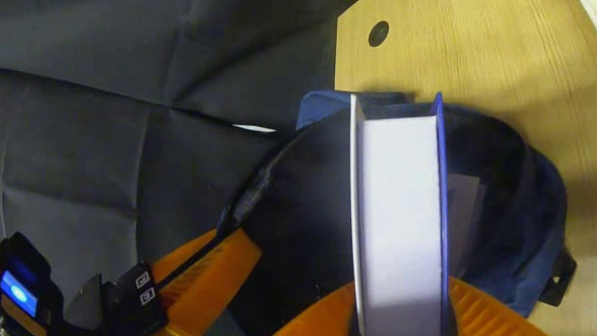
Compared with the book located at (399, 213), is pixel (305, 7) closer to the camera? Yes or no? No
Which would the camera see as farther away: pixel (437, 150) or pixel (216, 42)? pixel (216, 42)
nearer the camera? pixel (176, 181) or pixel (445, 49) pixel (445, 49)
How far off is pixel (131, 3) from whoever took this picture in centimetres? Leave out the unit. 46.9
In this picture, how far from the camera is pixel (575, 41) in centimetres? Leave out the unit. 21.5
How much distance lies between pixel (131, 3) and the book located at (399, 213), point to point in centimetres? Leave out the unit. 61.6
Find the real distance, not the image one, between pixel (305, 7) and pixel (445, 49). Measure in centimetres. Leave out the unit. 32.7
